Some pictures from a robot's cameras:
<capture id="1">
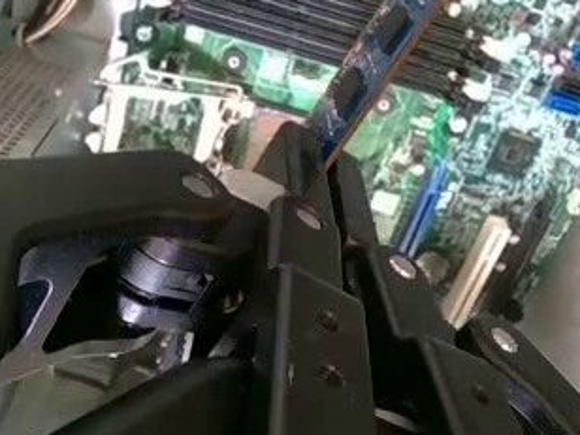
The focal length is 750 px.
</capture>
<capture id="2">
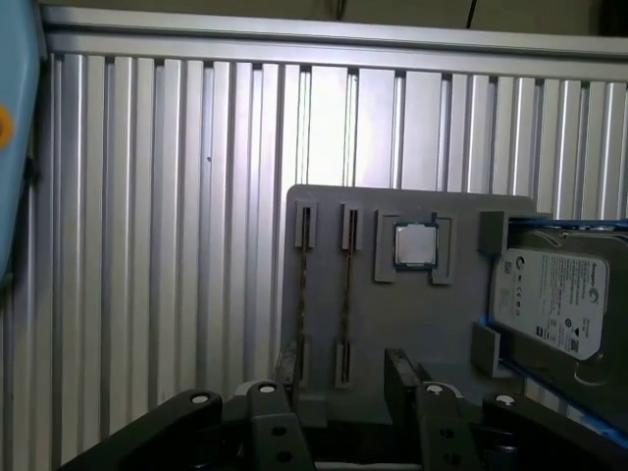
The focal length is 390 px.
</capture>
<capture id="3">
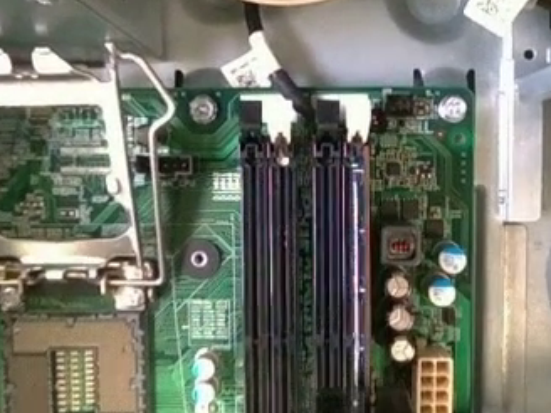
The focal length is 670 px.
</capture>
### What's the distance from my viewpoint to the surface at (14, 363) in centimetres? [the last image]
19.9

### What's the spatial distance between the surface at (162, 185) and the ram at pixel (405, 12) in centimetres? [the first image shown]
6.3

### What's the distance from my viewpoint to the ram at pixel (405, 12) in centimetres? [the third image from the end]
14.2

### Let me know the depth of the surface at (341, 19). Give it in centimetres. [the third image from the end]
33.4

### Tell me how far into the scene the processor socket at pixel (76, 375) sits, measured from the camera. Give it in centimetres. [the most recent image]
20.0

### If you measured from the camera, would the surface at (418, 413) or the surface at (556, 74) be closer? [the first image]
surface at (418, 413)

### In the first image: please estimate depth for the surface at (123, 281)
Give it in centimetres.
10.9

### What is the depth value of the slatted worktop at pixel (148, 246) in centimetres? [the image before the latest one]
32.2

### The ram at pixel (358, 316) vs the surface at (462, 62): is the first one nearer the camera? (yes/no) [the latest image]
yes

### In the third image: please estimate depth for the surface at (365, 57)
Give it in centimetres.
20.0

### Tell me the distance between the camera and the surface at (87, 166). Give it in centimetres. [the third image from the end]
10.2

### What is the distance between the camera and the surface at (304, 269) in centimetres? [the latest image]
19.0

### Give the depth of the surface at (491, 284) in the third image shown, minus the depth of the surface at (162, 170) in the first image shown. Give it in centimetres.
9.2

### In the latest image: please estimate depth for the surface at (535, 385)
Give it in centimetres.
20.9

